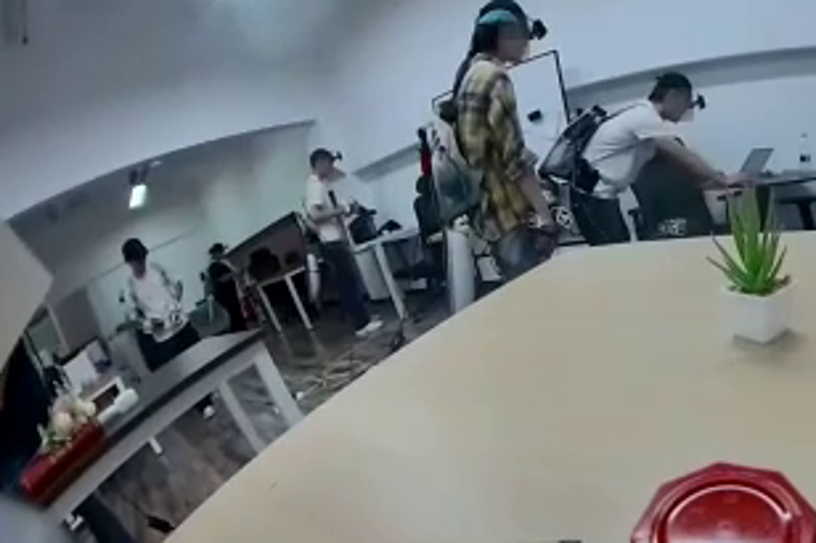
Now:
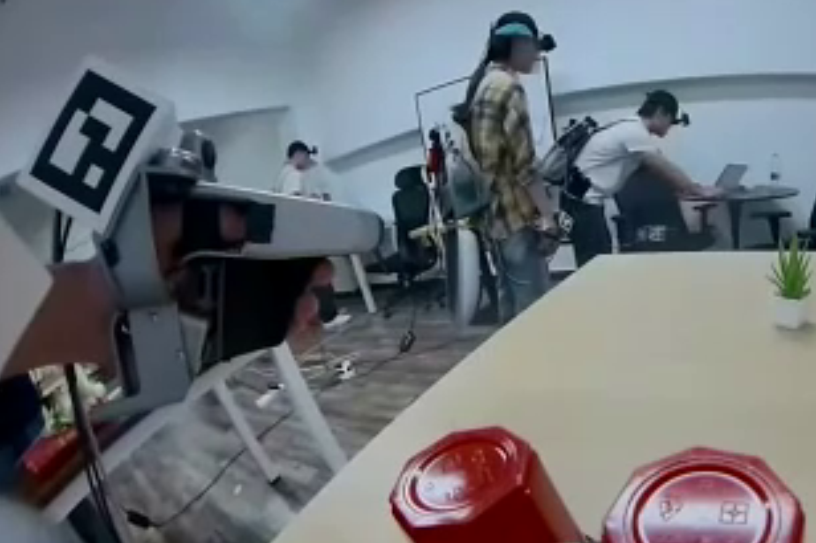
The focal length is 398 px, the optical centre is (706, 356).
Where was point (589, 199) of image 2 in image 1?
[600, 193]
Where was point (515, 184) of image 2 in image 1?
[505, 179]
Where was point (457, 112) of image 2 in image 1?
[443, 108]
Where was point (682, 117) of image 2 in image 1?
[697, 100]
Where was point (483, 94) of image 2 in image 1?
[466, 86]
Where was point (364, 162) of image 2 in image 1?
[391, 170]
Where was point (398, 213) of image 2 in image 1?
[421, 219]
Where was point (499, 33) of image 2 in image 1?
[483, 21]
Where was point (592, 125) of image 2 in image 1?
[600, 114]
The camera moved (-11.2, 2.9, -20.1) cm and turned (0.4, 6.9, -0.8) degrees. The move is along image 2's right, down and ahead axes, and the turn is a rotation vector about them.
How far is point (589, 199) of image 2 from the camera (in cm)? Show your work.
Match in image 1: (600, 193)
Lens distortion: too large to triangulate
Depth by eye ≈ 199.4 cm
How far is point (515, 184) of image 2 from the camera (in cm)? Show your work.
Match in image 1: (505, 179)
Lens distortion: too large to triangulate
Depth by eye ≈ 137.7 cm
